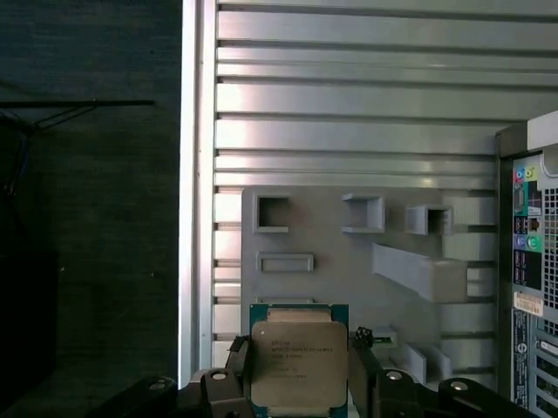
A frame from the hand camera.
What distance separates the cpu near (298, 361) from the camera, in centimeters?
Maybe 15.4 cm.
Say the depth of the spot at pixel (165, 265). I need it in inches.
The spot at pixel (165, 265) sits about 47.2 in away.
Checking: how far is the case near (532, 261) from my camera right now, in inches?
I'd estimate 13.3 in.
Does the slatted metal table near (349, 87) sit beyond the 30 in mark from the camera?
no
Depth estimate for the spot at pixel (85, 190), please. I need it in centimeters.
Estimated at 119.8 cm.
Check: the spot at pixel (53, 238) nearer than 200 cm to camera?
yes
